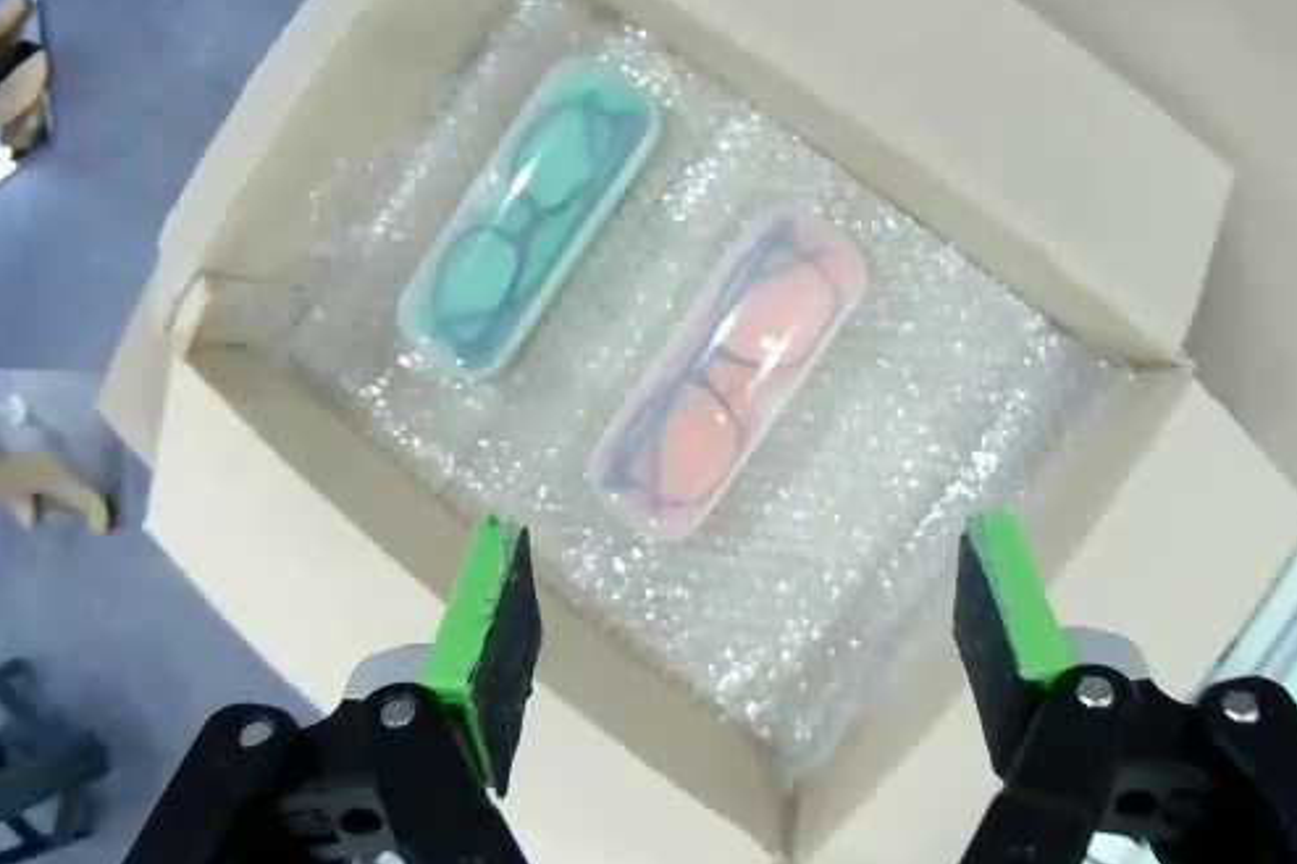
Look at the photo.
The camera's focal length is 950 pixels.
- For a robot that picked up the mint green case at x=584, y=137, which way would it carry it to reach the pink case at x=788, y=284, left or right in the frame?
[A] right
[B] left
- [A] right
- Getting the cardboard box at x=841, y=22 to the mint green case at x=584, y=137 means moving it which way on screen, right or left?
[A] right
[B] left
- [B] left
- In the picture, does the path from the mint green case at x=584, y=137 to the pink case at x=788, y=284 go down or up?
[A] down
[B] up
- [A] down
